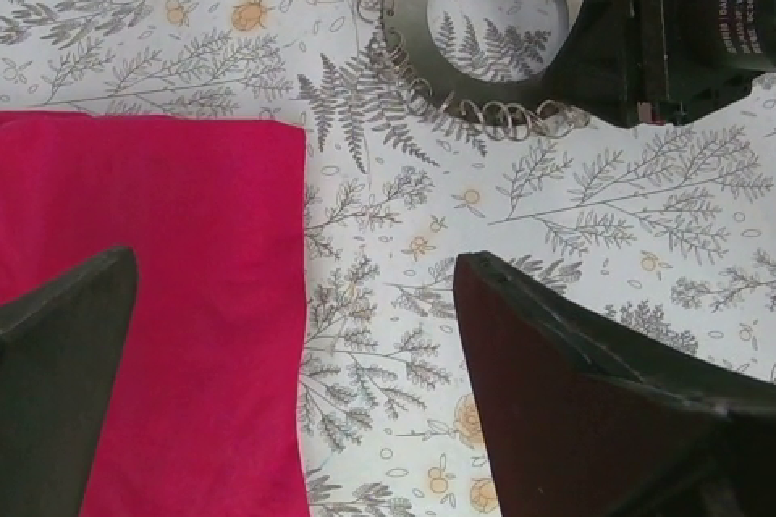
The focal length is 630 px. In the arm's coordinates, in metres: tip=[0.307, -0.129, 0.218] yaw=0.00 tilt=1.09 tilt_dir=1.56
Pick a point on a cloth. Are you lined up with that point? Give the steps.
Cloth: at (33, 193)
Spot straight below the gripper: (293, 297)
Offset right in the image ≈ -0.145 m
Offset up in the image ≈ 0.057 m
Image right, in the arm's axes = (cos(yaw), sin(yaw)) = (cos(0.00), sin(0.00)) = (1.000, 0.000)
Image up, in the arm's axes = (-sin(yaw), cos(yaw)) = (0.000, 1.000)
Move = offset right · image right + offset up · image up = -0.145 · (1.000, 0.000) + 0.057 · (0.000, 1.000) = (-0.145, 0.057) m
Goal = tip + move = (0.307, -0.129) + (-0.145, 0.057) = (0.162, -0.072) m
Distance to move = √((-0.145)² + 0.057²) = 0.156 m
Lined up (within 0.02 m)? 0.156 ≥ 0.02, so no
